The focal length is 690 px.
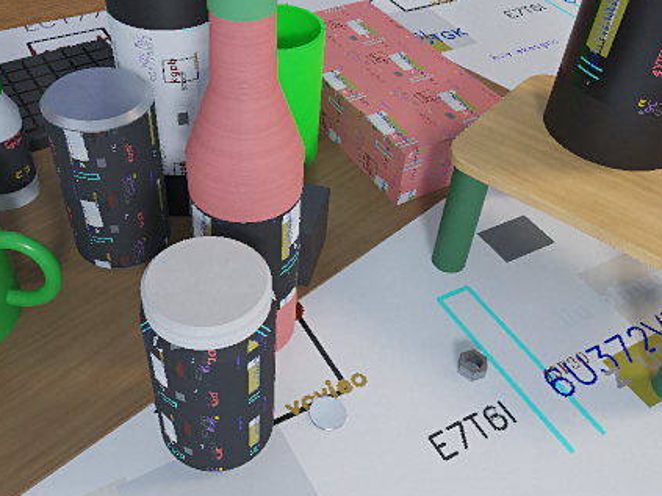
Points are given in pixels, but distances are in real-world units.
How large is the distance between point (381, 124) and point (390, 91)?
0.048 metres

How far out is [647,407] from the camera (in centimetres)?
42.0

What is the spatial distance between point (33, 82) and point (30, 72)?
0.52 inches

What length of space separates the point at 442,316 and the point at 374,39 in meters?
0.279

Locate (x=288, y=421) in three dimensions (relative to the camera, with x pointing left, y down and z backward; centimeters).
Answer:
(2.4, 9.9, -39.4)

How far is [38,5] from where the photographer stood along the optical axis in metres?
2.180

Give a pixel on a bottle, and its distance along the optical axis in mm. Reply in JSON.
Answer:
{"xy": [248, 129], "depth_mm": 309}

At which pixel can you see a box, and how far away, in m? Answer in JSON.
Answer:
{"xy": [393, 100], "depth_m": 0.541}

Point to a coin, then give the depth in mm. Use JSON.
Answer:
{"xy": [327, 413], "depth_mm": 397}

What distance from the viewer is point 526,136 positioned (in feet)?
1.454

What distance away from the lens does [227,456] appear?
13.92 inches

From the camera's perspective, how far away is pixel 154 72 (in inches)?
16.41

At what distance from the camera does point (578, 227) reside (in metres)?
0.393

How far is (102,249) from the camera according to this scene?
0.443 m

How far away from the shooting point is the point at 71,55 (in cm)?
62.1

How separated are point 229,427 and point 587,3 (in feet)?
0.998

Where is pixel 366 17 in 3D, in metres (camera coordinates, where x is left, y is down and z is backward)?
(-0.033, -0.216, -0.638)
